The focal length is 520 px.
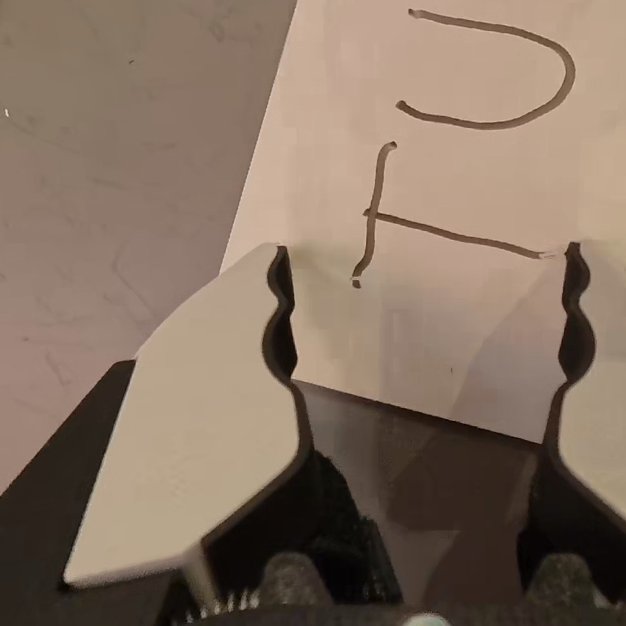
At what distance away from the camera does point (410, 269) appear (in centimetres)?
14.1

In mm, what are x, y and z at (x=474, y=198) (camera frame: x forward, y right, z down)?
(137, 47, -32)

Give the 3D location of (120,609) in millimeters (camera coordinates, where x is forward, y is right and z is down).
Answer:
(63, -19, 31)

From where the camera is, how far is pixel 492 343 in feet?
0.44

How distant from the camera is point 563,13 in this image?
0.13 m

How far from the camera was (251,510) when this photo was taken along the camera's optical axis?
2.73 inches

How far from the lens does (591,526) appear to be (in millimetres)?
62

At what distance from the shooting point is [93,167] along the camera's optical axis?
0.542 ft

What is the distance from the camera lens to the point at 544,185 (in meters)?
0.13

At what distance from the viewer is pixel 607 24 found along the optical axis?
0.423 feet

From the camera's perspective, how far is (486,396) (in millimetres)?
135
